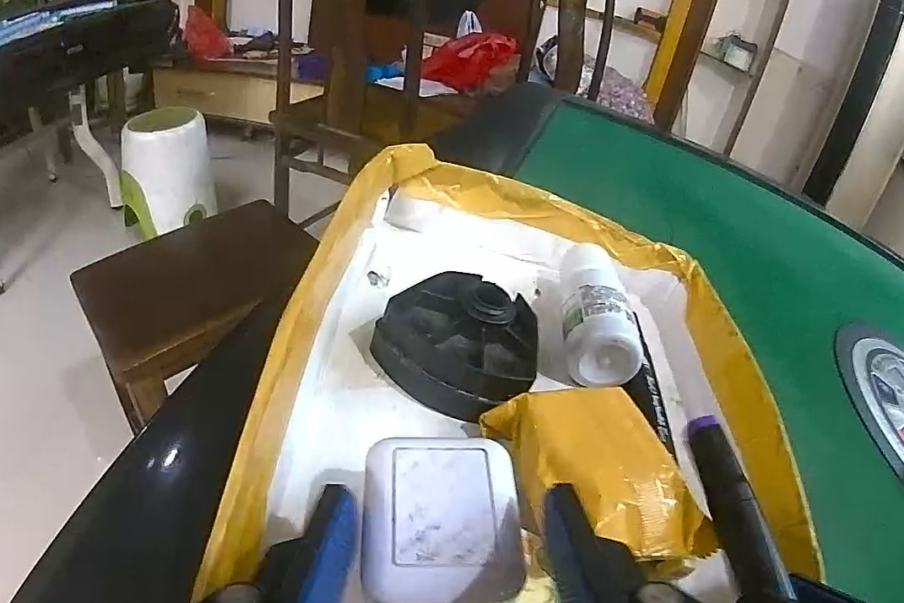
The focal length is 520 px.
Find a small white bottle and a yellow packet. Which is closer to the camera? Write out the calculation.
Small white bottle: pixel (601, 332), depth ≈ 19.9 cm
Yellow packet: pixel (587, 439), depth ≈ 15.8 cm
Depths: 15.8 < 19.9
Answer: yellow packet
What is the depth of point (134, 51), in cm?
110.6
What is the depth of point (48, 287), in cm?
117.9
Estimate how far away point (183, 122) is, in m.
1.251
